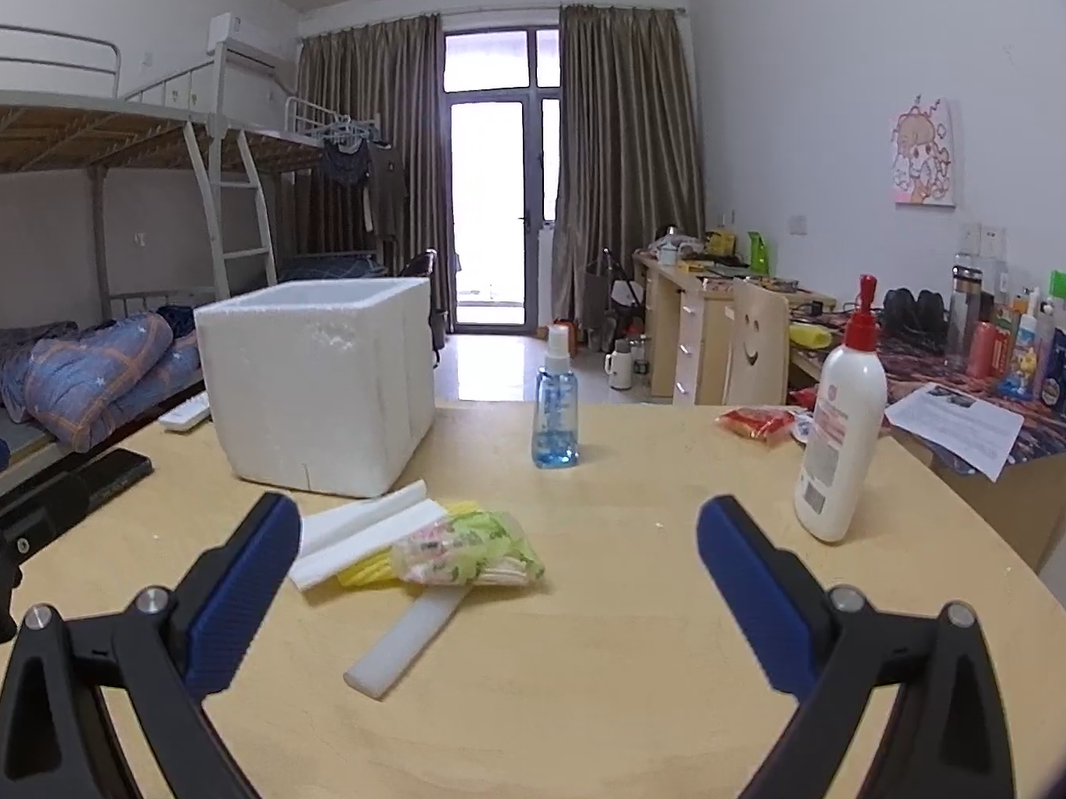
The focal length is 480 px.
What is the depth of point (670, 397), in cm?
258.0
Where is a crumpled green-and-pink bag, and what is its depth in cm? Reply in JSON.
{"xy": [470, 551], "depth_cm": 25.9}
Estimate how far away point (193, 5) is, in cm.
210.6
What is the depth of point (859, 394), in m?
0.258
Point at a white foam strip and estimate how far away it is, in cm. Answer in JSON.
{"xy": [408, 641], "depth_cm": 22.8}
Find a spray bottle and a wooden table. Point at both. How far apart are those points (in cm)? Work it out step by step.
Spray bottle: at (556, 406), depth ≈ 42.1 cm
Wooden table: at (576, 727), depth ≈ 17.7 cm
Gap in the image plane ≈ 13.4 cm
Depth gap = 42.1 - 17.7 = 24.4 cm
Distance = sqrt(gap in the image plane^2 + depth gap^2) = sqrt(13.4^2 + 24.4^2) = 27.8 cm
